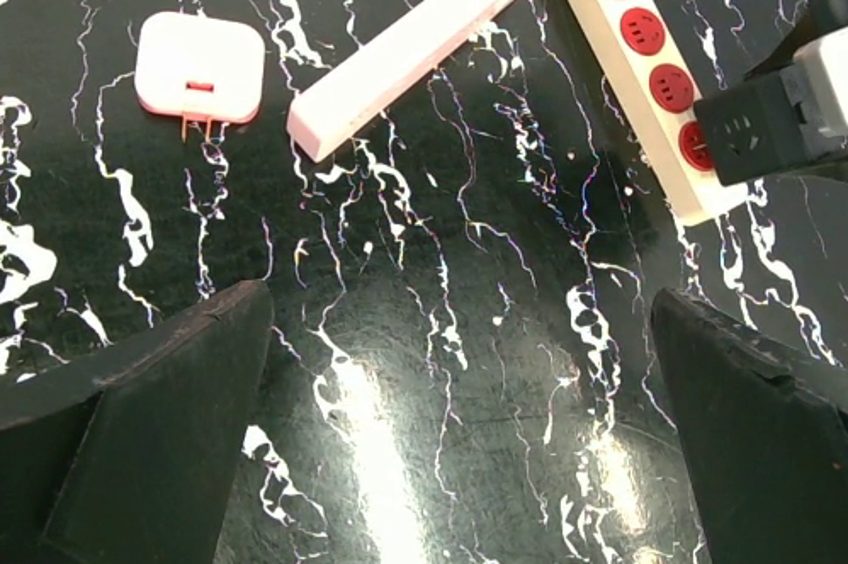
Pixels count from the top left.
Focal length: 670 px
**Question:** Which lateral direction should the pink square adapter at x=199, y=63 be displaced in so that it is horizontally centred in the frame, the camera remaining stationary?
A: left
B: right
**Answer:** B: right

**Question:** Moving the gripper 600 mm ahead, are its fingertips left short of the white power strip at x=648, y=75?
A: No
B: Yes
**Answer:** A: No

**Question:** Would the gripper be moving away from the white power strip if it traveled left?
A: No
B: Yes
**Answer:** B: Yes

